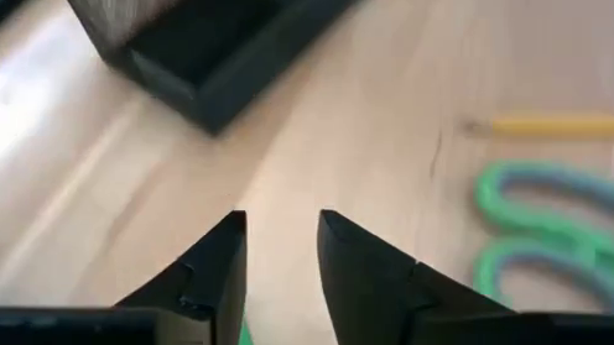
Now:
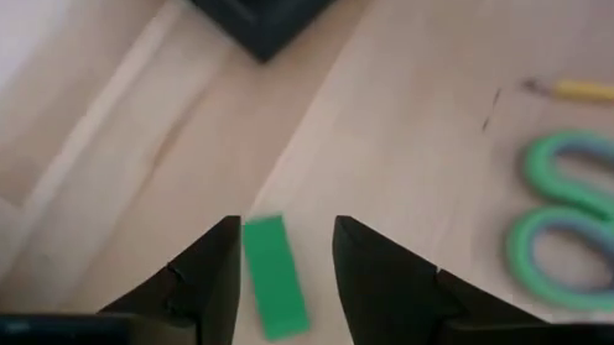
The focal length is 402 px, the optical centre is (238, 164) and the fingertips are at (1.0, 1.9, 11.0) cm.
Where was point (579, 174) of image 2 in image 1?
[537, 204]
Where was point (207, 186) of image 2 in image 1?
[160, 253]
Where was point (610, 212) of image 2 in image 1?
[579, 237]
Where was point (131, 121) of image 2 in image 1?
[92, 201]
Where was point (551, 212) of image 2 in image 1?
[512, 241]
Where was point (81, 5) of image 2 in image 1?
[57, 109]
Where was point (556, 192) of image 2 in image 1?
[514, 222]
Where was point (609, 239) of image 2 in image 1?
[581, 264]
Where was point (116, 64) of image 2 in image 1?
[83, 153]
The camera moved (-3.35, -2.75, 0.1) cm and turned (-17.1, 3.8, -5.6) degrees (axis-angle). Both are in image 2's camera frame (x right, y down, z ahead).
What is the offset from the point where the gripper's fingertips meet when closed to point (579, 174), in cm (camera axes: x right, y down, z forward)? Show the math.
Same point in image 1: (537, 204)
Lens distortion: small
With the camera's turn undone = (537, 204) rotated by (17.1, -3.8, 5.6) degrees = (499, 111)
Shift in x = 499 - 579 = -80 px
Pixels from centre = 499 - 238 = 261 px
Depth = (focal length × move right - pixels from centre × move ahead) / shift = (402 × (-3.35) - 261 × 0.1) / (-80) = (-1346.7 - 26.1) / (-80) = -1372.8 / (-80) = 17.2 cm
Right of the camera ≈ 14.8 cm
Down from the camera ≈ 0.4 cm
Offset = (right, down, depth) - fingertips = (14.8, 0.4, 17.2) - (1.0, 1.9, 11.0) = (13.8, -1.5, 6.2) cm
Between the fingers? no
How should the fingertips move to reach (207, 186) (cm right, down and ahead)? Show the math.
Same point in image 1: (160, 253)
Lens distortion: small
With the camera's turn undone = (160, 253) rotated by (17.1, -3.8, 5.6) degrees = (131, 123)
Shift in x = 131 - 207 = -76 px
Pixels from centre = 131 - 238 = -107 px
Depth = (focal length × move right - pixels from centre × move ahead) / shift = (402 × (-3.35) - (-107) × 0.1) / (-76) = (-1346.7 - (-10.7)) / (-76) = -1336 / (-76) = 17.6 cm
Right of the camera = (x - centre x) × depth / focal length = (207 - 238) × 17.6 / 402 = -1.4 cm
Down from the camera = (y - centre y) × depth / focal length = (186 - 164) × 17.6 / 402 = 1.0 cm
Offset = (right, down, depth) - fingertips = (-1.4, 1.0, 17.6) - (1.0, 1.9, 11.0) = (-2.4, -0.9, 6.6) cm
Between the fingers? no
